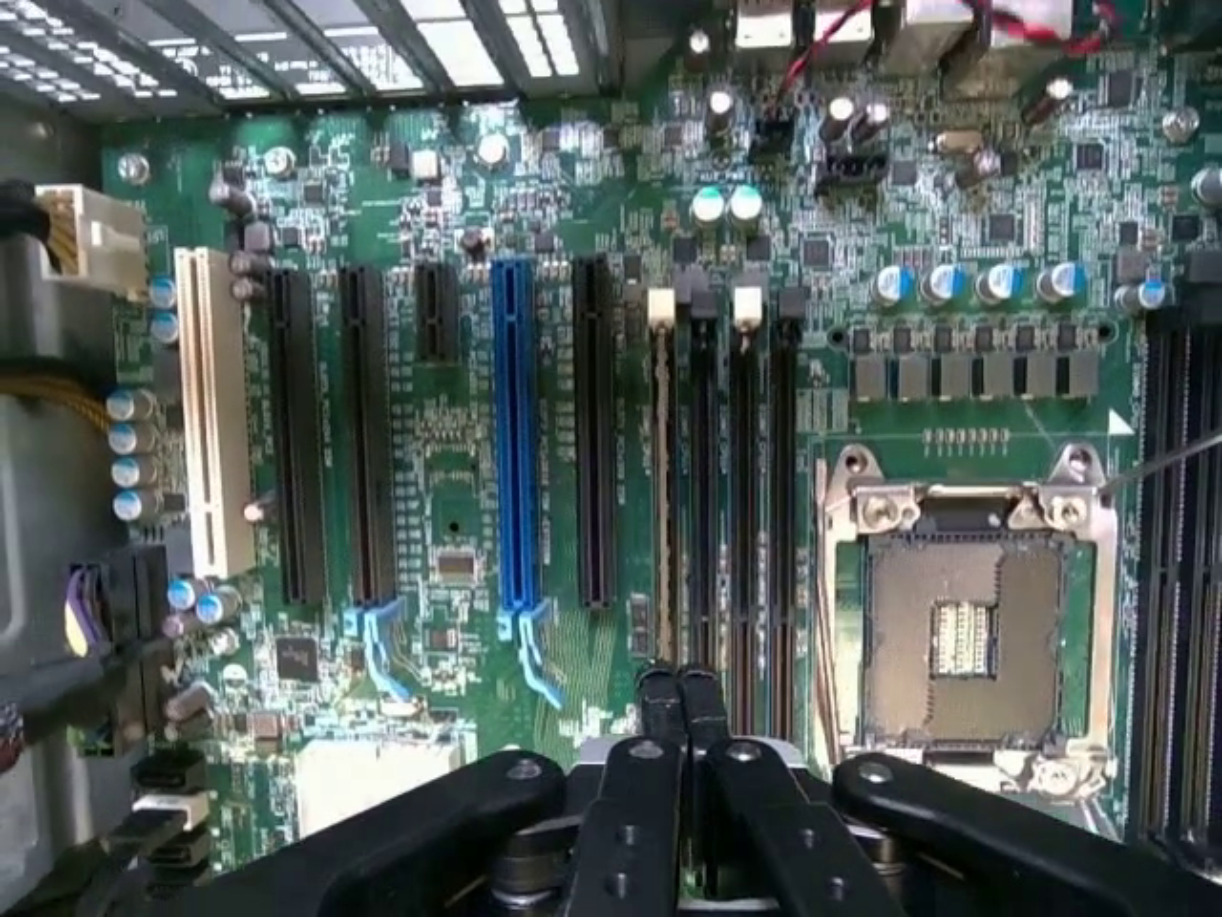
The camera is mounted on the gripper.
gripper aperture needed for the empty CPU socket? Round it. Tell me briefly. About 5 centimetres across.
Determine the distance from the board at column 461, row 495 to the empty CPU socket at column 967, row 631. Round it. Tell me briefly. Approximately 14 centimetres.
